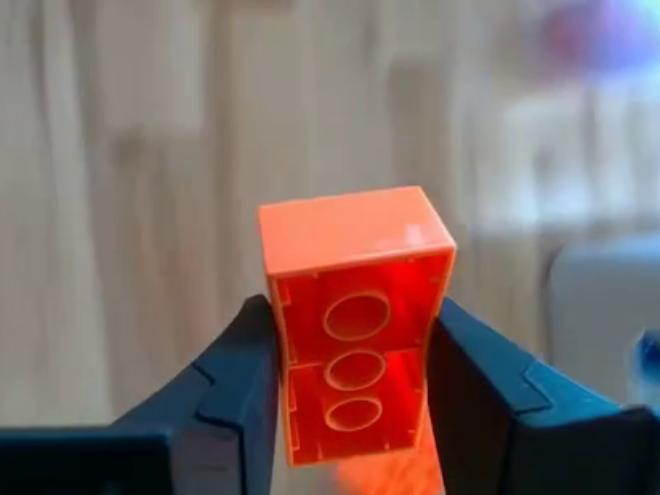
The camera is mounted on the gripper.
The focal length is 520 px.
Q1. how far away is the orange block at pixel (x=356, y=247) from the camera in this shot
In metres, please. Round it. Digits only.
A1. 0.08

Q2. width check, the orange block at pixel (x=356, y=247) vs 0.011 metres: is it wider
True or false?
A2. true

